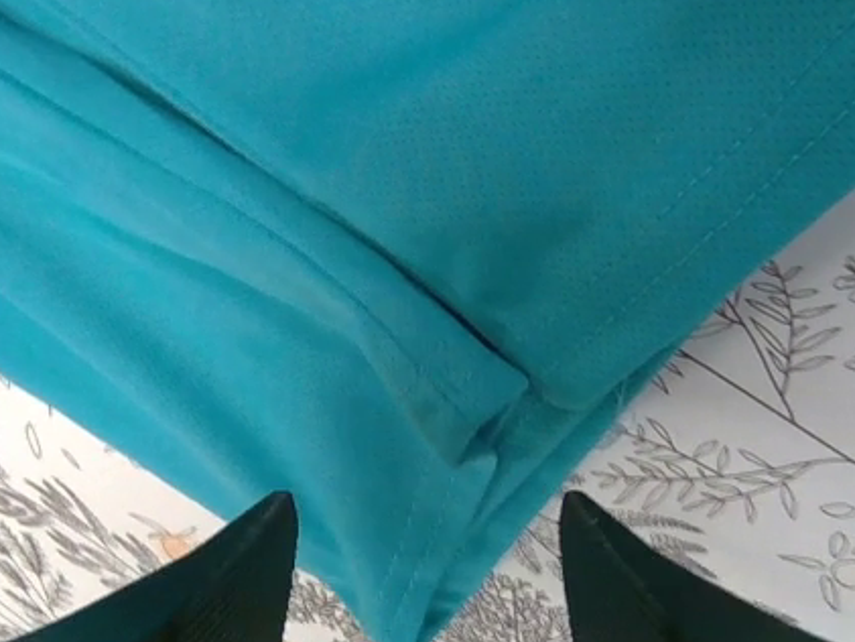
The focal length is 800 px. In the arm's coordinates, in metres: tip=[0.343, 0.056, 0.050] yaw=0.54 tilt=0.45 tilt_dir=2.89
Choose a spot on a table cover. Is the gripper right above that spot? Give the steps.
Table cover: pixel (853, 452)
Spot straight below the gripper: (457, 450)
Offset right in the image ≈ 0.076 m
Offset up in the image ≈ 0.003 m
Image right, in the arm's axes = (cos(yaw), sin(yaw)) = (cos(0.54), sin(0.54)) = (0.858, 0.514)
Image up, in the arm's axes = (-sin(yaw), cos(yaw)) = (-0.514, 0.858)
Move = offset right × image right + offset up × image up = 0.076 × (0.858, 0.514) + 0.003 × (-0.514, 0.858) = (0.064, 0.042) m
Target = tip + move = (0.343, 0.056) + (0.064, 0.042) = (0.407, 0.098) m
Distance to move = √(0.064² + 0.042²) = 0.077 m
Lined up (within 0.02 m)? 0.077 ≥ 0.02, so no
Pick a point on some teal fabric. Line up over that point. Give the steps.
Teal fabric: pixel (336, 204)
Spot straight below the gripper: (457, 450)
Offset right in the image ≈ -0.028 m
Offset up in the image ≈ 0.046 m
Image right, in the arm's axes = (cos(yaw), sin(yaw)) = (cos(0.54), sin(0.54)) = (0.858, 0.514)
Image up, in the arm's axes = (-sin(yaw), cos(yaw)) = (-0.514, 0.858)
Move = offset right × image right + offset up × image up = -0.028 × (0.858, 0.514) + 0.046 × (-0.514, 0.858) = (-0.048, 0.025) m
Target = tip + move = (0.343, 0.056) + (-0.048, 0.025) = (0.295, 0.081) m
Distance to move = √((-0.048)² + 0.025²) = 0.054 m
Already lined up (within 0.02 m)? 0.054 ≥ 0.02, so no
